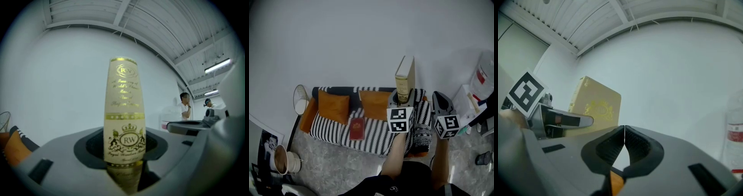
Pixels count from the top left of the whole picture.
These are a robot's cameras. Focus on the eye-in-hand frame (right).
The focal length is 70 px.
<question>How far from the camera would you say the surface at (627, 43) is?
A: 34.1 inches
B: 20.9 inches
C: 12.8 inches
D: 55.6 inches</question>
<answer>A</answer>
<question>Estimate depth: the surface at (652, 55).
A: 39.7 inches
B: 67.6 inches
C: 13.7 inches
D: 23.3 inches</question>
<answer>D</answer>
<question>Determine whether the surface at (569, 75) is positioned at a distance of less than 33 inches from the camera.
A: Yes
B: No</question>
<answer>B</answer>
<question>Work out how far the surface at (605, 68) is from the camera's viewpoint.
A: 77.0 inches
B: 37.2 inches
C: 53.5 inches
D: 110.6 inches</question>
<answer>B</answer>
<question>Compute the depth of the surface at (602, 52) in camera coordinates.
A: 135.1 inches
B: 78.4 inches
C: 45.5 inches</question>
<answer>C</answer>
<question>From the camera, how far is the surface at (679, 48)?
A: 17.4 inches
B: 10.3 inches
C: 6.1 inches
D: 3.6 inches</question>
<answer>A</answer>
